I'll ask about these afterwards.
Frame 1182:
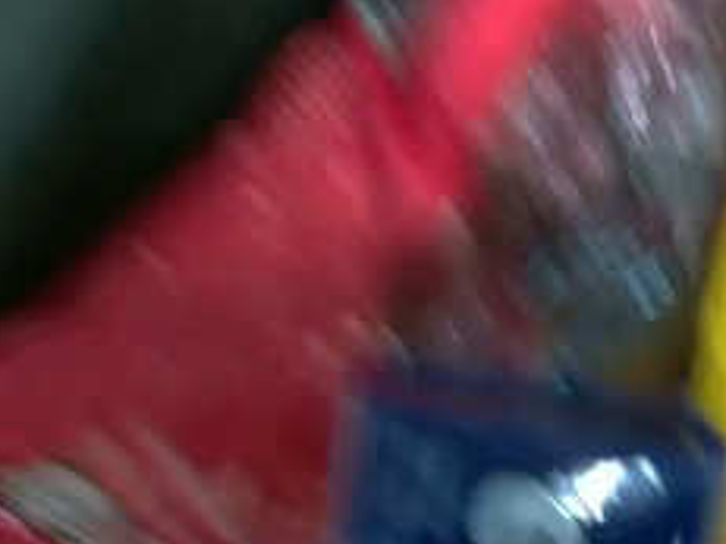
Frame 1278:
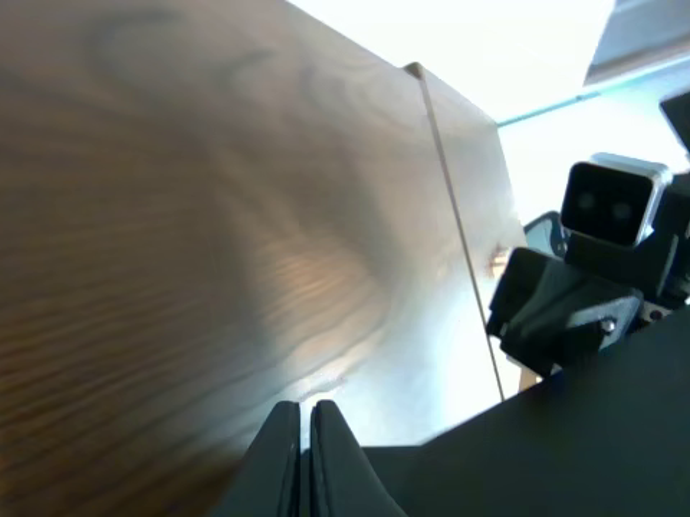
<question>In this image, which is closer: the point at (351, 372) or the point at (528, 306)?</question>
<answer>The point at (528, 306) is closer to the camera.</answer>
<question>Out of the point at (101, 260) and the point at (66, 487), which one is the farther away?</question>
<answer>The point at (101, 260).</answer>
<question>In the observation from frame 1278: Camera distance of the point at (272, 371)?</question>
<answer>I'd say 30.4 cm.</answer>
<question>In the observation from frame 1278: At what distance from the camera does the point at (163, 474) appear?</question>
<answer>Close to 20.9 cm.</answer>
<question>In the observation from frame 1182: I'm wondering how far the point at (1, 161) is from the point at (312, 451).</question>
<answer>Estimated: 12.4 cm.</answer>
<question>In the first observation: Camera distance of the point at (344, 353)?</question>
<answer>The point at (344, 353) sits about 13.0 cm away.</answer>
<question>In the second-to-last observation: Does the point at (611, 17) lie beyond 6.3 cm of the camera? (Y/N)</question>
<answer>Y</answer>
